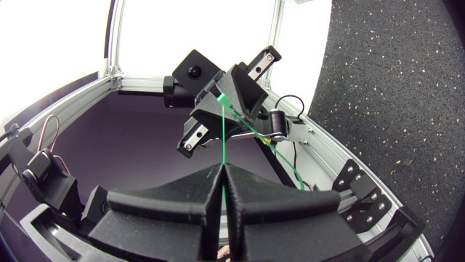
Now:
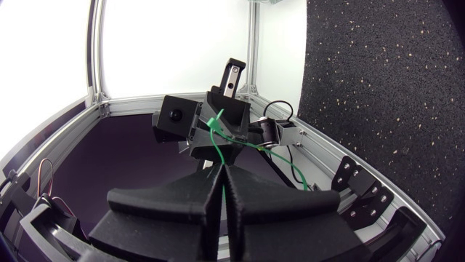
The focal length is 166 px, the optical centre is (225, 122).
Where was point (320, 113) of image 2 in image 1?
[330, 114]
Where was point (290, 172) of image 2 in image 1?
[292, 171]
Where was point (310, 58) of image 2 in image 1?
[328, 60]
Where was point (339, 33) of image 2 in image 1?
[359, 40]
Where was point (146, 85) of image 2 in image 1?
[161, 64]
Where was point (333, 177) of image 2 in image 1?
[335, 178]
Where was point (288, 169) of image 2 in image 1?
[289, 168]
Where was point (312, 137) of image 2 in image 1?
[320, 137]
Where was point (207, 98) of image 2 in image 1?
[232, 70]
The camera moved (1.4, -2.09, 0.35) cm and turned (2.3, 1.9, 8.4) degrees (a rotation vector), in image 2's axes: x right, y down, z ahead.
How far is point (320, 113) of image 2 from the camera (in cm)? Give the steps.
Same point in image 1: (330, 114)
Lens distortion: too large to triangulate
Depth ≈ 39.3 cm
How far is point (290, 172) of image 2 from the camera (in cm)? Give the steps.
Same point in image 1: (292, 171)
Lens distortion: too large to triangulate
Depth ≈ 54.8 cm
